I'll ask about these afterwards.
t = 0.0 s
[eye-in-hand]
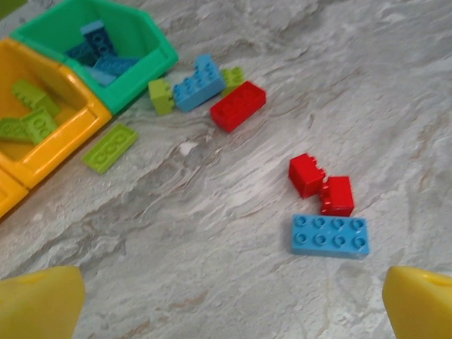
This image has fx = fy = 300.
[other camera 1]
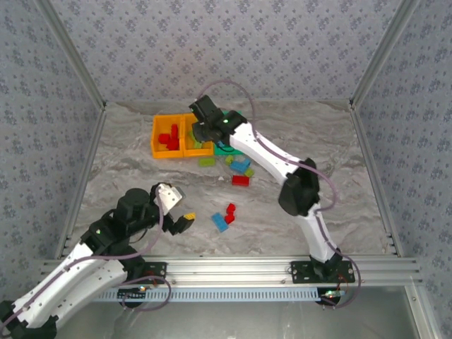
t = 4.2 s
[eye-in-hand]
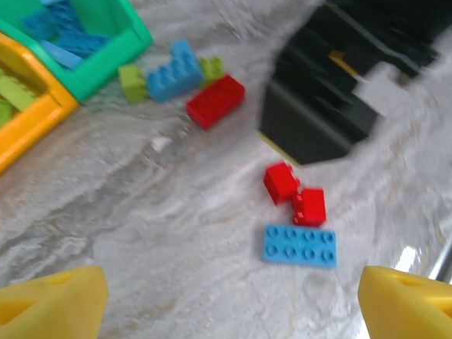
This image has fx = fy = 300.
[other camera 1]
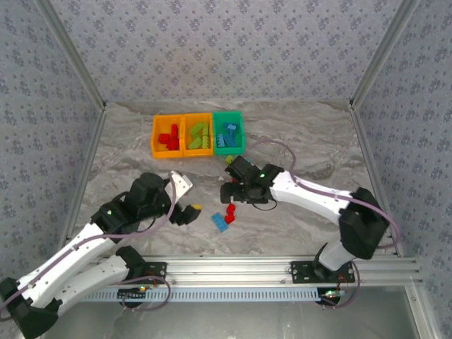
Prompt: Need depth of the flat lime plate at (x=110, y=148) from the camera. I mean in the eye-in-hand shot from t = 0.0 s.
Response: about 0.357 m

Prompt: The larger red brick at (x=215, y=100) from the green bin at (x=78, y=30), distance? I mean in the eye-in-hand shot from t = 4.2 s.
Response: about 0.214 m

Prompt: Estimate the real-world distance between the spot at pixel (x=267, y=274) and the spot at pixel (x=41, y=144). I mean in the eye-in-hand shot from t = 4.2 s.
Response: about 0.281 m

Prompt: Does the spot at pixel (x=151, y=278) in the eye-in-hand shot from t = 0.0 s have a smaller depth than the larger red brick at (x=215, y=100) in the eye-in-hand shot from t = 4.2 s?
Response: yep

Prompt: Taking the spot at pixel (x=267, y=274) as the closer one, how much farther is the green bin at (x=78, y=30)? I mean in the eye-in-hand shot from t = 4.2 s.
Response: about 0.116 m

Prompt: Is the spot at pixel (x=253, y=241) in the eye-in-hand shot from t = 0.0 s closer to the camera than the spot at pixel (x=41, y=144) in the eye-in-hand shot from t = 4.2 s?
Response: yep

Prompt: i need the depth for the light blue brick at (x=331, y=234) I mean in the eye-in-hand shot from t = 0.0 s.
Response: about 0.259 m

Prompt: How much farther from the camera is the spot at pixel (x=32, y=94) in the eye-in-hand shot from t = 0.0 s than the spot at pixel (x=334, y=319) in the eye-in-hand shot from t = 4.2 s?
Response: 0.130 m

